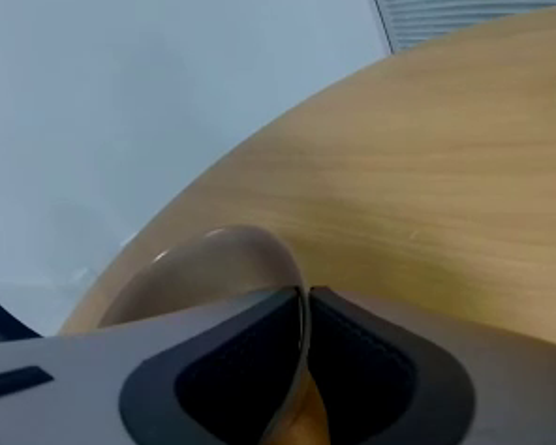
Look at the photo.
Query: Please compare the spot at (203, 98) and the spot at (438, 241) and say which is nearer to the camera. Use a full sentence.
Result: Of the spot at (438, 241) and the spot at (203, 98), the one nearer the lens is the spot at (438, 241).
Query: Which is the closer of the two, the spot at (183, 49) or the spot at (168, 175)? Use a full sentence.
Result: Out of the spot at (183, 49) and the spot at (168, 175), closest to the camera is the spot at (183, 49).
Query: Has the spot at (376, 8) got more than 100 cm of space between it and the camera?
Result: no
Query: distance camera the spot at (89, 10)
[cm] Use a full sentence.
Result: The spot at (89, 10) lies at roughly 57.7 cm from the camera.
